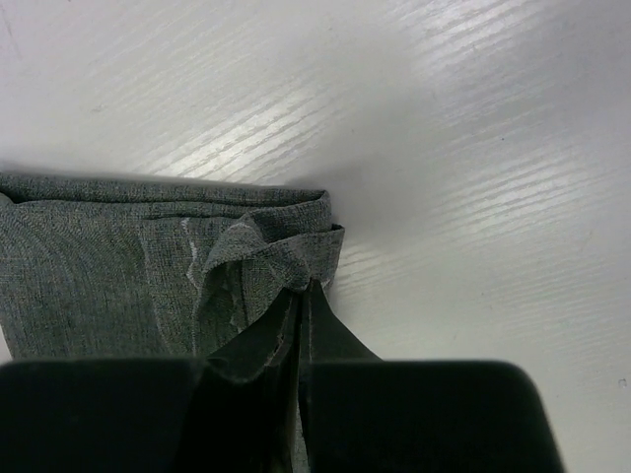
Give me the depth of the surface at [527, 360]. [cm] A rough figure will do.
19
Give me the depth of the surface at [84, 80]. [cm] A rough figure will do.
16
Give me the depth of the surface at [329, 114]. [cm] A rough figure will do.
16
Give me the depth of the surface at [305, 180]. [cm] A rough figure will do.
17
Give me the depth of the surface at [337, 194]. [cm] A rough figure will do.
17
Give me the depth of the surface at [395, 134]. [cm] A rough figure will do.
16
